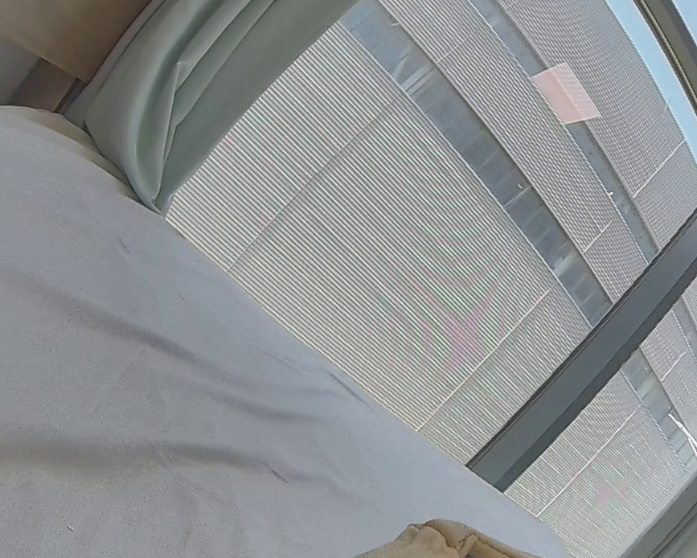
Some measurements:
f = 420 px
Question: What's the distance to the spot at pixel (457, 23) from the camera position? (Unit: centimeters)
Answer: 105.7

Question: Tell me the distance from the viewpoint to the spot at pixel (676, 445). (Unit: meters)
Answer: 1.351

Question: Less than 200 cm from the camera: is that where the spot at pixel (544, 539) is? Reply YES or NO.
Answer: YES.

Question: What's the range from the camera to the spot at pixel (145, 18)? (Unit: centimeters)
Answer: 79.5

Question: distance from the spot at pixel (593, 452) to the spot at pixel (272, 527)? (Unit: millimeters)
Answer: 1444

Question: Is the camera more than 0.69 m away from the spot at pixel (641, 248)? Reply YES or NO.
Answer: YES.

